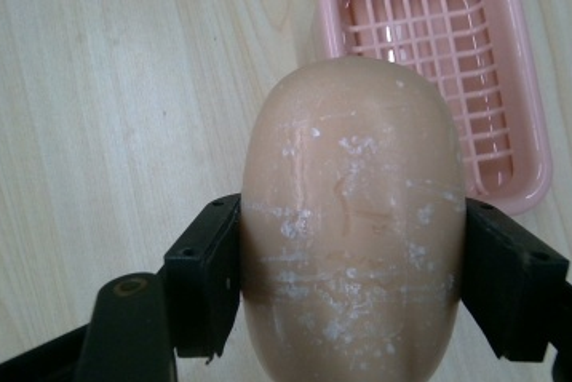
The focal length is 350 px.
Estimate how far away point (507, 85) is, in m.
0.153
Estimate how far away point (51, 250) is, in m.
0.170
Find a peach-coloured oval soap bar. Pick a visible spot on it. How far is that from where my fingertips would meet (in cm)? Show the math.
Where the fingertips would meet: pixel (340, 211), depth: about 11.2 cm
Peach-coloured oval soap bar: pixel (352, 219), depth: about 6.9 cm
Ahead = object depth - fingertip depth = 6.9 - 11.2 = -4.3 cm
Right of the fingertips: about -0.1 cm
Down from the fingertips: about -0.1 cm
Straight-line distance = sqrt(ahead^2 + right^2 + down^2) = sqrt((-4.3)^2 + (-0.1)^2 + (-0.1)^2) = 4.3 cm
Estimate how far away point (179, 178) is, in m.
0.173
